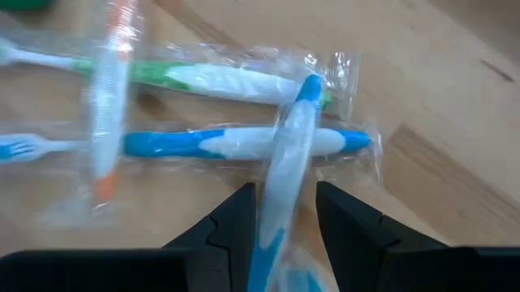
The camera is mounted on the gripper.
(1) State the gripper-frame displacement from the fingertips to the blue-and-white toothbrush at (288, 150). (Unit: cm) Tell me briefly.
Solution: It's 0.2 centimeters to the left, 2.1 centimeters up and 0.7 centimeters back.
